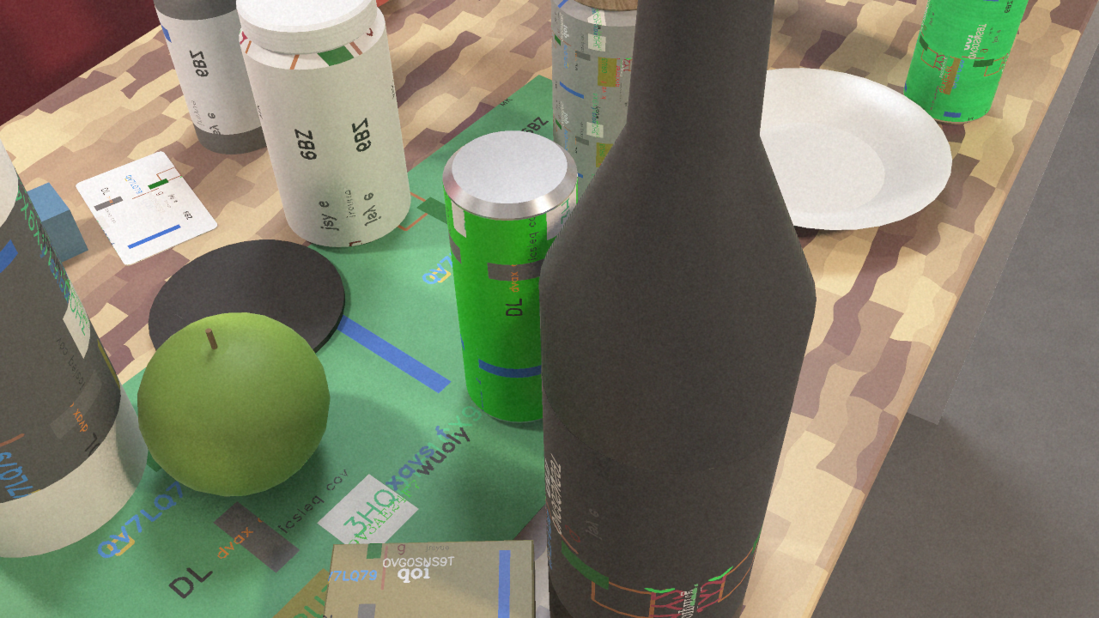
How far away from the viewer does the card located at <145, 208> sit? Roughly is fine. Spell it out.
Sixty centimetres.
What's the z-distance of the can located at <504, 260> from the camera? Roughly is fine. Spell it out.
Forty-one centimetres.
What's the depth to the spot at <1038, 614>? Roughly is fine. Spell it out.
One hundred twenty-three centimetres.
